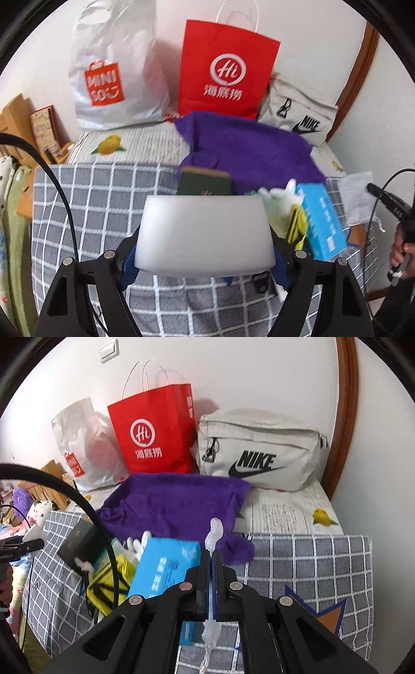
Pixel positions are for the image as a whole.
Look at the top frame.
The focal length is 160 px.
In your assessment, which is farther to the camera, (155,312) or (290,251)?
(155,312)

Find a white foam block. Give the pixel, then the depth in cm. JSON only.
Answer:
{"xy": [204, 233], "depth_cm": 8.9}

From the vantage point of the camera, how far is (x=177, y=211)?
96mm

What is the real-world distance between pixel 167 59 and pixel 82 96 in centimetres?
27.6

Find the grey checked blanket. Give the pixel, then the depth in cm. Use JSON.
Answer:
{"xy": [103, 207], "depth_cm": 22.8}

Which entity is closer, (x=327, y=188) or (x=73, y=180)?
(x=73, y=180)

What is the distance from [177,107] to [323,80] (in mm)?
619

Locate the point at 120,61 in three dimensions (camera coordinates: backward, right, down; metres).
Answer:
(-0.201, -0.154, -0.218)

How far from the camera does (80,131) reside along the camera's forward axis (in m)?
0.504

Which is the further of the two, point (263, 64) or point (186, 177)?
point (263, 64)

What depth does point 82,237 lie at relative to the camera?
0.625ft

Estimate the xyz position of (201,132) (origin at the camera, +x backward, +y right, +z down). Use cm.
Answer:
(-37.8, -0.9, -11.6)

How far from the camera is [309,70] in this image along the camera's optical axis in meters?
0.406

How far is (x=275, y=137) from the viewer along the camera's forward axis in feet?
1.386

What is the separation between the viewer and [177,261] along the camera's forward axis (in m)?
0.078

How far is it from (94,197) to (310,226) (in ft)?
1.270

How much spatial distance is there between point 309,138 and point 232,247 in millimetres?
542

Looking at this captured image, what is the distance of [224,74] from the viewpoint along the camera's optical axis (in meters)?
0.322

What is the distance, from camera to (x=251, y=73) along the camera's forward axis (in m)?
0.316
